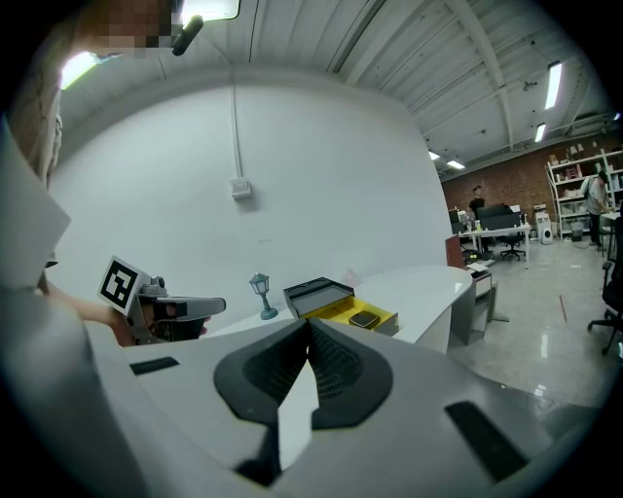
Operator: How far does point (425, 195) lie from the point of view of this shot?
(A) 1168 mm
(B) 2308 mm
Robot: A
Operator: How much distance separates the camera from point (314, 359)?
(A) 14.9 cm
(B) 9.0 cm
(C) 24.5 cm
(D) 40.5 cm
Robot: B
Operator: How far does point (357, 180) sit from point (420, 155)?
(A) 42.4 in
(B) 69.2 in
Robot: A
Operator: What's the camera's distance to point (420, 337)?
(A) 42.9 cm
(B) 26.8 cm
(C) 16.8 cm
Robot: B
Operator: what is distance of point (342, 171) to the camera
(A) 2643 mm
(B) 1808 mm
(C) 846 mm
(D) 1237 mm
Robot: C
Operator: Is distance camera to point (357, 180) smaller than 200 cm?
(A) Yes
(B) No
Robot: A
